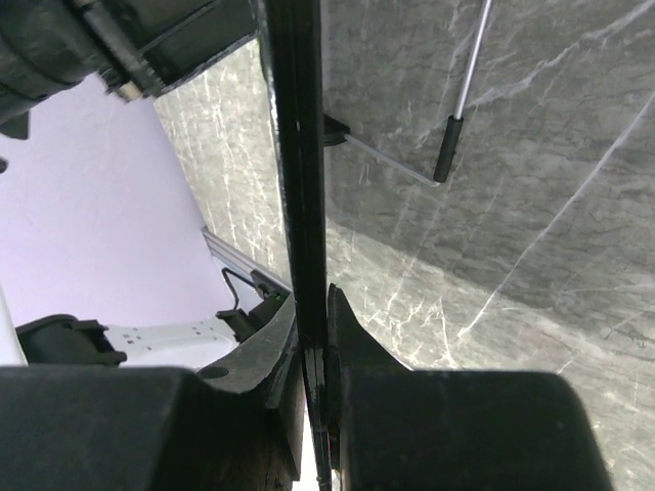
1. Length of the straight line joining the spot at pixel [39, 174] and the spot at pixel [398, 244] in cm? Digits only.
60.9
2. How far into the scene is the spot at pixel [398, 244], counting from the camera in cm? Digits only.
39.8
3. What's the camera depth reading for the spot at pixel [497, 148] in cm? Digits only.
26.4
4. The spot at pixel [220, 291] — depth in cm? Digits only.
97.8
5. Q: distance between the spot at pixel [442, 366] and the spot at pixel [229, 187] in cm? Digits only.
41.3
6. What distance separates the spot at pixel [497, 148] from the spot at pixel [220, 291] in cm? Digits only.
83.1
